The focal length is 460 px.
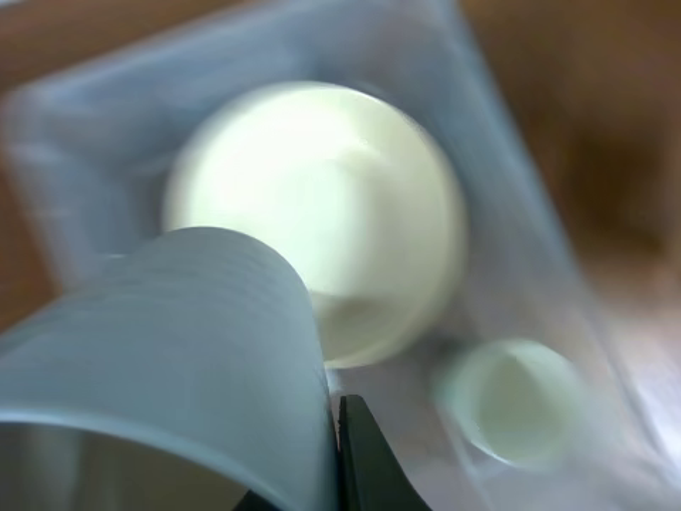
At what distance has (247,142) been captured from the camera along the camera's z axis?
356mm

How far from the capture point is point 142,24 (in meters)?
0.42

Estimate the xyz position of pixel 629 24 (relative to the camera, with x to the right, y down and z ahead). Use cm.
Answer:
(28.7, -22.9, 45.5)

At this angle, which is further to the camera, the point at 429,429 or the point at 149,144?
the point at 429,429

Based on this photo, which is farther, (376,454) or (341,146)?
(341,146)

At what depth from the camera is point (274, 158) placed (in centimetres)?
37.3

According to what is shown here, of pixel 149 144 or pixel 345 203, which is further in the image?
pixel 345 203

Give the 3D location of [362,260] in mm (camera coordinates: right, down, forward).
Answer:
(18, 4, 385)

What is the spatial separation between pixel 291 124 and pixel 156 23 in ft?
0.60

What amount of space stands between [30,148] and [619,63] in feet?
1.66

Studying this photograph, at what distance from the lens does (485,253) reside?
0.42m

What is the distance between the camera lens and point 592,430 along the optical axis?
406 millimetres

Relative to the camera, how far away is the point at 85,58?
0.41m

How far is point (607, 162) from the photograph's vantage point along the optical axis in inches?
17.17

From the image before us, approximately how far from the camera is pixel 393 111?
33.9cm

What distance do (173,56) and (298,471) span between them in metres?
0.27

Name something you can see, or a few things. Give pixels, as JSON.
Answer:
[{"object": "grey cup", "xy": [136, 383]}]

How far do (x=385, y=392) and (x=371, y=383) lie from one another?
14 mm
